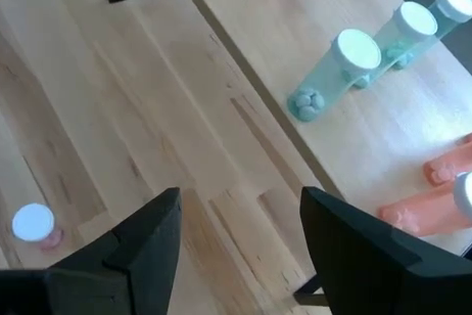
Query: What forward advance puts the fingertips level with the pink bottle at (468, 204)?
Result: Around 3.4 cm
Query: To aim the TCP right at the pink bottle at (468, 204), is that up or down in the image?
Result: Down
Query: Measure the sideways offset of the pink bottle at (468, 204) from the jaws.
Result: Right by 10.4 cm
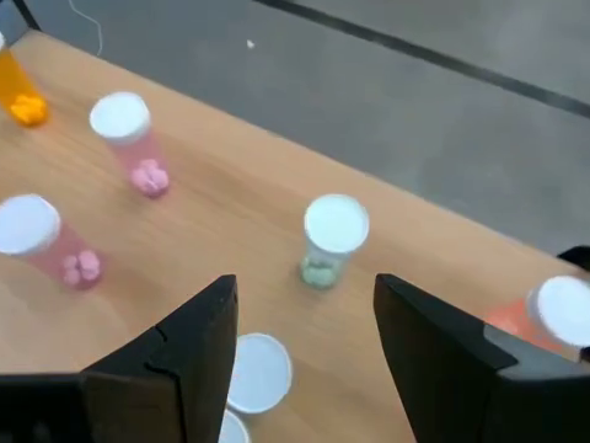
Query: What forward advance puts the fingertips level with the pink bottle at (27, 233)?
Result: Around 4.9 cm
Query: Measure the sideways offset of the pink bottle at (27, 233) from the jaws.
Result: Left by 10.9 cm
